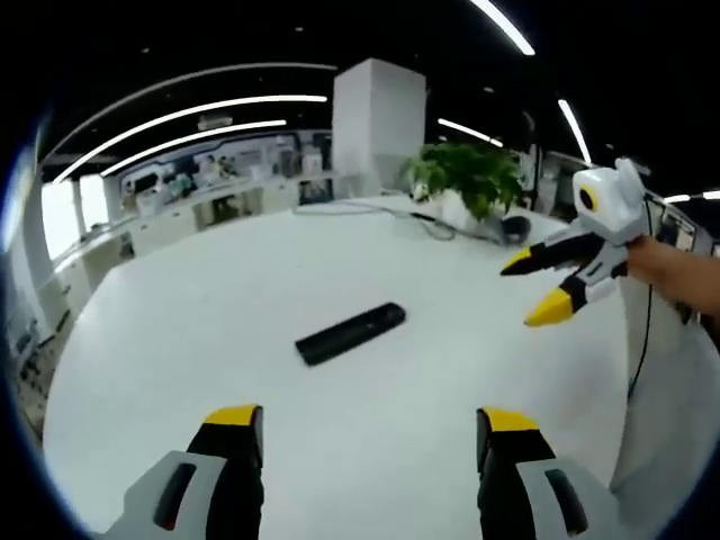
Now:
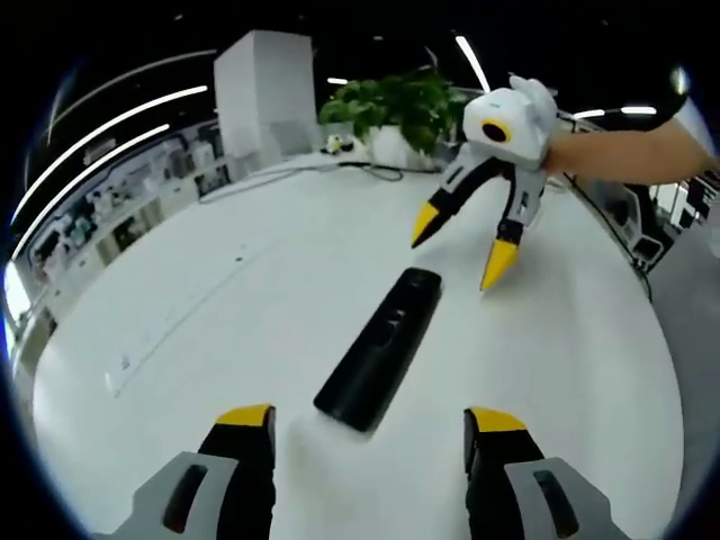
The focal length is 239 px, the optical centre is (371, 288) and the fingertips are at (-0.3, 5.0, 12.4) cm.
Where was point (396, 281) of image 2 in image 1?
[380, 308]
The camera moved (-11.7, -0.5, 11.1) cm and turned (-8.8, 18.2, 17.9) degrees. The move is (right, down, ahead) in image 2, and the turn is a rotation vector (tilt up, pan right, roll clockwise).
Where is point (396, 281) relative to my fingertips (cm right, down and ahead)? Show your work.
Same point in image 1: (380, 308)
Lens distortion: small
Corrected for the turn = (380, 308) rotated by (8.8, -18.2, -17.9) degrees = (304, 280)
Shift in x = 304 - 396 = -92 px
Pixels from centre = 304 - 371 = -67 px
Depth = (focal length * move right - pixels from centre * move ahead) / shift = (239 * (-11.7) - (-67) * 11.1) / (-92) = (-2796.3 - (-743.7)) / (-92) = -2052.6 / (-92) = 22.3 cm
Right of the camera = (x - centre x) * depth / focal length = (396 - 371) * 22.3 / 239 = 2.3 cm
Down from the camera = (y - centre y) * depth / focal length = (281 - 288) * 22.3 / 239 = -0.7 cm
Offset = (right, down, depth) - fingertips = (2.3, -0.7, 22.3) - (-0.3, 5.0, 12.4) = (2.6, -5.7, 9.9) cm
If I closed now, would that point be between the fingertips? no
